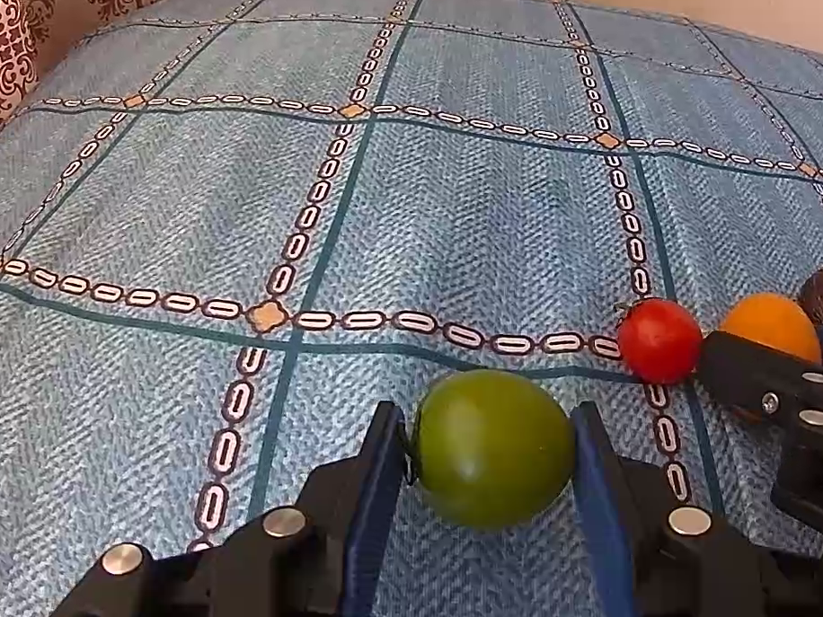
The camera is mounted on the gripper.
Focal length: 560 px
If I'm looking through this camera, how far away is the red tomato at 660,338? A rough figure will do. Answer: It's roughly 6 inches from the lens.
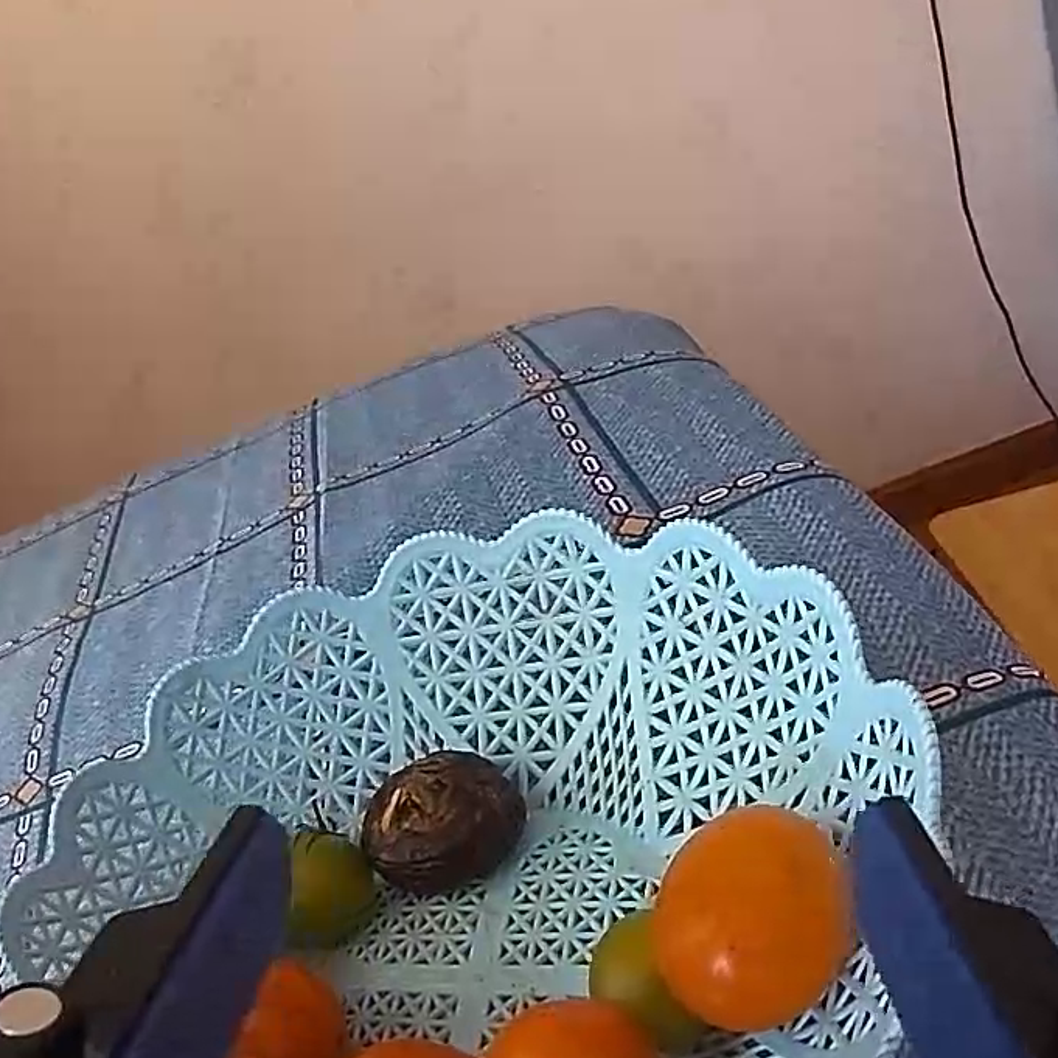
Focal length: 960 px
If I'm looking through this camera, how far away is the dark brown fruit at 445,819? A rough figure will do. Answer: It's roughly 9 inches from the lens.
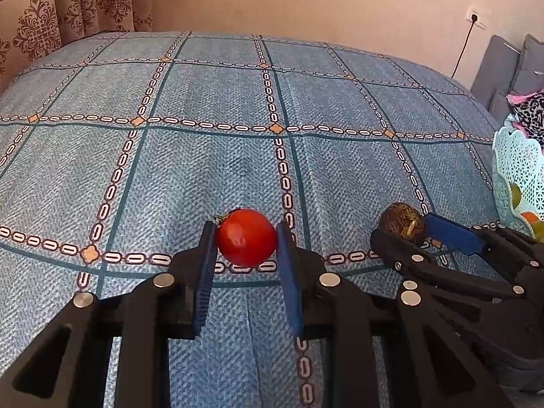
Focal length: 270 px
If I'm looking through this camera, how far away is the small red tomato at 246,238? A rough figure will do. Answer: It's roughly 4 inches from the lens.
